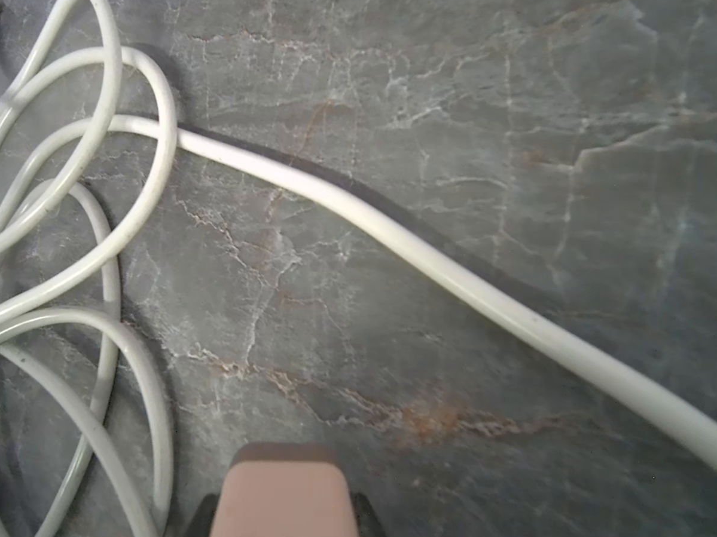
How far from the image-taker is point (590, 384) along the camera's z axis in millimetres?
108

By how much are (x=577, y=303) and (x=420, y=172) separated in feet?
0.174

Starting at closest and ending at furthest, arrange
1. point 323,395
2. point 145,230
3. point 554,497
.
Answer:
point 554,497, point 323,395, point 145,230

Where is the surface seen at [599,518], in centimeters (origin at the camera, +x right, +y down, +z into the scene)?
(5.4, 5.4, 10.3)

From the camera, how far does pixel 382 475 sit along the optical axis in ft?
0.384

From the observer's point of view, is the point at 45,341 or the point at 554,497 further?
the point at 45,341

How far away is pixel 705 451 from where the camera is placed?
0.091m

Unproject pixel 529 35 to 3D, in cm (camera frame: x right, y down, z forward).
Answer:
(4.6, -6.1, 12.8)

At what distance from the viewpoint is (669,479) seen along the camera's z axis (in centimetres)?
10.1

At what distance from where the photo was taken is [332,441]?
0.403 feet

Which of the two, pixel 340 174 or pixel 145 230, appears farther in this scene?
pixel 145 230

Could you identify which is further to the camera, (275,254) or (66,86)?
(66,86)

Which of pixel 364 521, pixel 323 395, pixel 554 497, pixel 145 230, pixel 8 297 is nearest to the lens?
pixel 364 521

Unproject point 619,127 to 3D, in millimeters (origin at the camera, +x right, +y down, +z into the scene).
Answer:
(63, -32, 117)

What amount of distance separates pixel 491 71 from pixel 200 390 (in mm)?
136

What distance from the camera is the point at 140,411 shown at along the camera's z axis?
5.81 inches

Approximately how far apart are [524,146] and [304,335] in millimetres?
81

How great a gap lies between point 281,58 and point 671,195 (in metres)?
0.125

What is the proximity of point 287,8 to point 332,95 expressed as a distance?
4.4cm

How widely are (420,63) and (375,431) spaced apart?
108mm

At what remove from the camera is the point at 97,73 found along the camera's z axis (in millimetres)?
194

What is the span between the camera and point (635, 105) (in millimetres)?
117

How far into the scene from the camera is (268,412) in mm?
131
